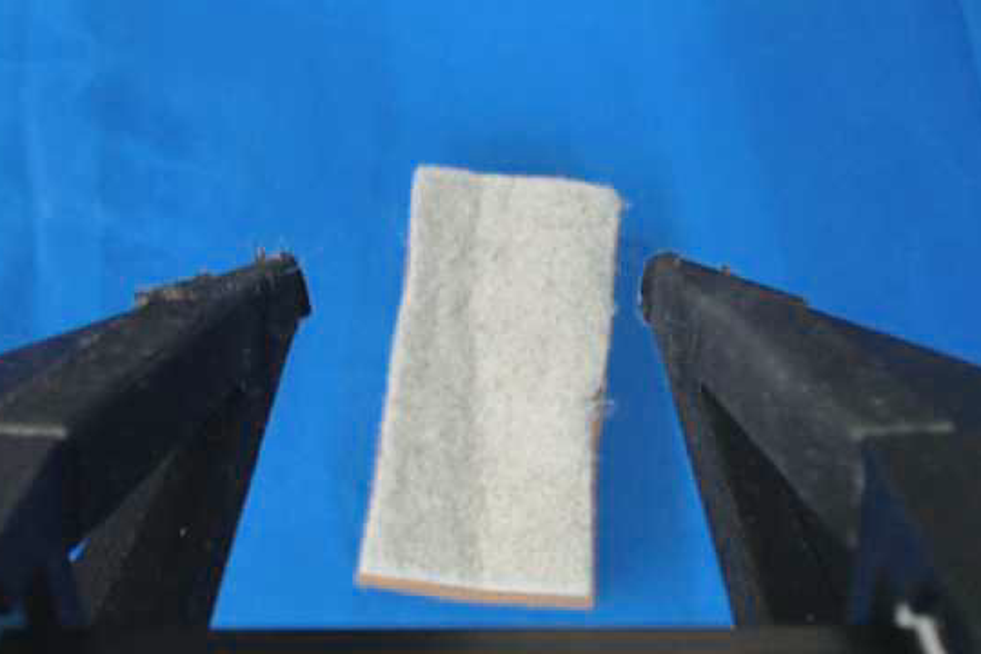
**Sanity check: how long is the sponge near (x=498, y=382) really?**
roughly 11.1 centimetres

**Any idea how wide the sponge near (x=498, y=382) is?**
roughly 5.3 centimetres

